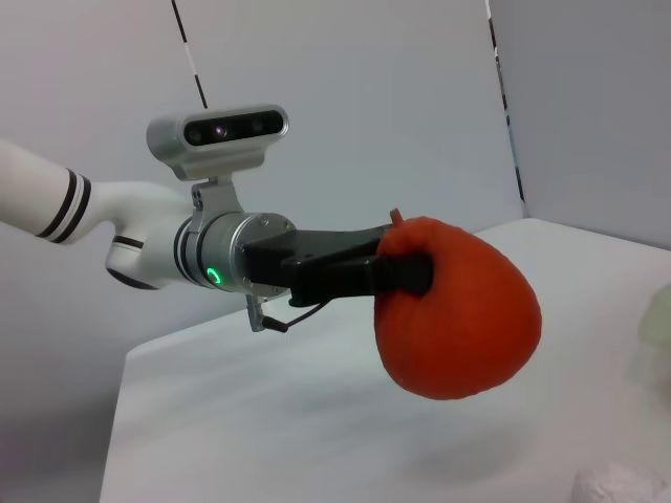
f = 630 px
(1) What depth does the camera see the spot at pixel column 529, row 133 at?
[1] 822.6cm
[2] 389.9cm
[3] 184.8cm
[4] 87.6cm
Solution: 4
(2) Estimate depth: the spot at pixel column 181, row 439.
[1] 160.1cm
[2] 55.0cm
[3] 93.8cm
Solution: 2
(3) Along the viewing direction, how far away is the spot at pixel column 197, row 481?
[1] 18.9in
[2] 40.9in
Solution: 1
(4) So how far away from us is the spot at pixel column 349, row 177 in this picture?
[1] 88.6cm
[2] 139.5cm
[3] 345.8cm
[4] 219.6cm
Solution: 1
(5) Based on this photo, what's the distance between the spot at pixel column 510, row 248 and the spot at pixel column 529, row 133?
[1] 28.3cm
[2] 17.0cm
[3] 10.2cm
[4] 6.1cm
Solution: 2
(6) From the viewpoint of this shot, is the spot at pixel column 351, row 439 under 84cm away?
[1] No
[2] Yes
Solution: 2
